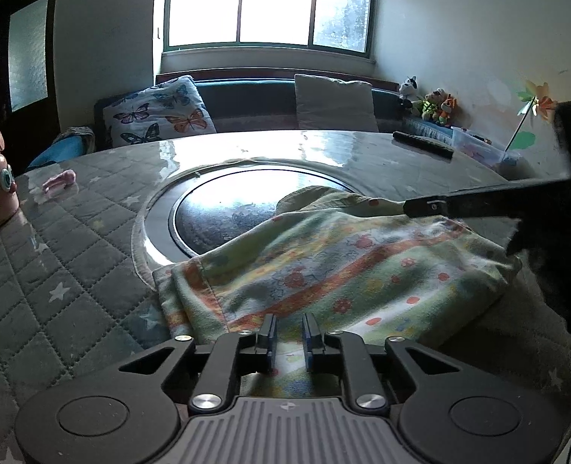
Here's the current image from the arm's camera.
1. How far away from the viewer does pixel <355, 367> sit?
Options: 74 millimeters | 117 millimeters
74 millimeters
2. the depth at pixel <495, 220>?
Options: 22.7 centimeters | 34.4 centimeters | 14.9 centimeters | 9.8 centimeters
34.4 centimeters
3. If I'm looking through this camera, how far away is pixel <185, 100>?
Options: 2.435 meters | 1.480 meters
1.480 meters
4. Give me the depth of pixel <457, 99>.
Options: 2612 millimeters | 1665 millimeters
1665 millimeters
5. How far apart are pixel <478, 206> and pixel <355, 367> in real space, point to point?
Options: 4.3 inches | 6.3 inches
6.3 inches
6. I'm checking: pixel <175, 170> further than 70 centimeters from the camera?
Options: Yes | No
No
